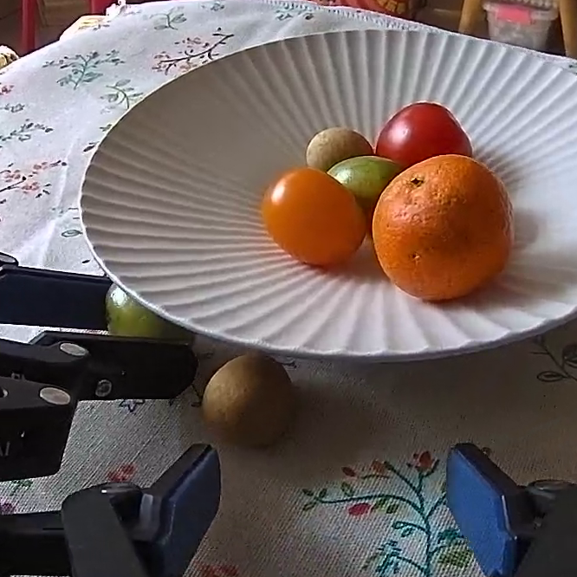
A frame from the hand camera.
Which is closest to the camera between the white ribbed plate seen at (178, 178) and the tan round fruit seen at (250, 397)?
The tan round fruit.
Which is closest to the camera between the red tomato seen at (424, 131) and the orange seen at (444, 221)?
The orange.
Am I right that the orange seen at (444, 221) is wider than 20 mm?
Yes.
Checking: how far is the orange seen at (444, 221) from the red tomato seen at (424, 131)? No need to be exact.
About 78 mm.
